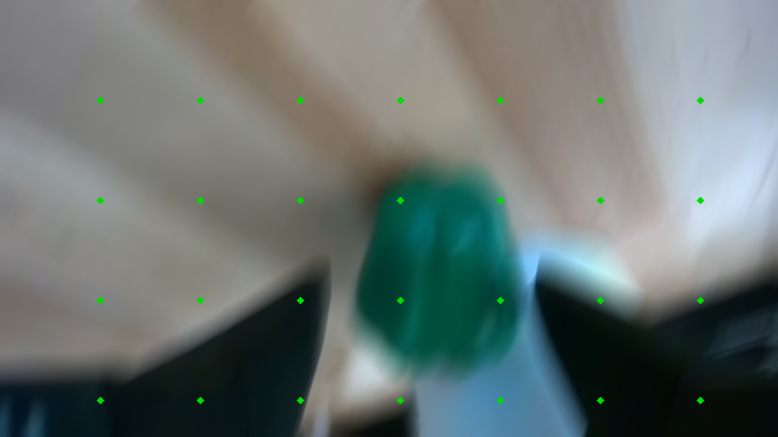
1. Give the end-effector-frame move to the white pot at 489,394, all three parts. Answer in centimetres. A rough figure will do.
Right by 2 centimeters, down by 4 centimeters, back by 0 centimeters
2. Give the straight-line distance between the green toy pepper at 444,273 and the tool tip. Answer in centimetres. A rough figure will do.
Approximately 1 centimeter
